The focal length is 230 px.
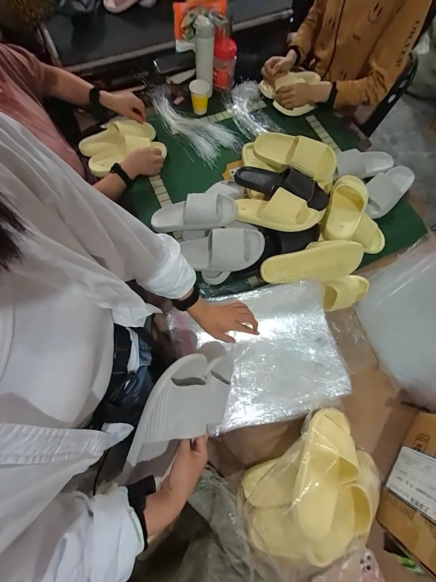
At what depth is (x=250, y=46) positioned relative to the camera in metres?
0.905

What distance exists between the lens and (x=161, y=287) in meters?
0.443

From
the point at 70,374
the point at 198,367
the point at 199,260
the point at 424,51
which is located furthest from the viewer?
the point at 424,51

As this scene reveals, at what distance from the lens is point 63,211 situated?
232 millimetres

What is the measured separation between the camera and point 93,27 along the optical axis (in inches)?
31.38

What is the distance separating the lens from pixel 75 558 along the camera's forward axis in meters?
0.281

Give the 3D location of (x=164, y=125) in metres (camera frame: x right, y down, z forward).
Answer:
(-0.188, -0.585, 0.833)

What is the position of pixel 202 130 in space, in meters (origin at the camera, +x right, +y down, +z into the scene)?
(-0.055, -0.568, 0.834)

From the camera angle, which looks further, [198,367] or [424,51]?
[424,51]

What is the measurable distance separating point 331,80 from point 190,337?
106.2 cm

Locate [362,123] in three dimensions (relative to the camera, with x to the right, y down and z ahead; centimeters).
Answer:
(63.8, -74.1, 104.0)

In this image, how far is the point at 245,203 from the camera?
2.214ft

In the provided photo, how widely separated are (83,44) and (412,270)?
1.333 meters

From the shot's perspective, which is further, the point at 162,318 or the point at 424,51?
the point at 424,51

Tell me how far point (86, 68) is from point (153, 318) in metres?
0.898

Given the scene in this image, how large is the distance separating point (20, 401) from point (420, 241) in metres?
1.001

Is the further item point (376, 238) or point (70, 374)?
point (376, 238)

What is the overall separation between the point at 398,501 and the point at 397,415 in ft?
0.611

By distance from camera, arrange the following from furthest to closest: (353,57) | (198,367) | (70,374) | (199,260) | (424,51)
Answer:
(424,51) > (353,57) > (199,260) > (198,367) > (70,374)

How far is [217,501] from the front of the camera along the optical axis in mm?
530

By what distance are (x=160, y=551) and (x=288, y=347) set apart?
0.623m

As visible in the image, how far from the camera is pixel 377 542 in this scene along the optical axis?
1.950 feet

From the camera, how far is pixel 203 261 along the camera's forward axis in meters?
0.660
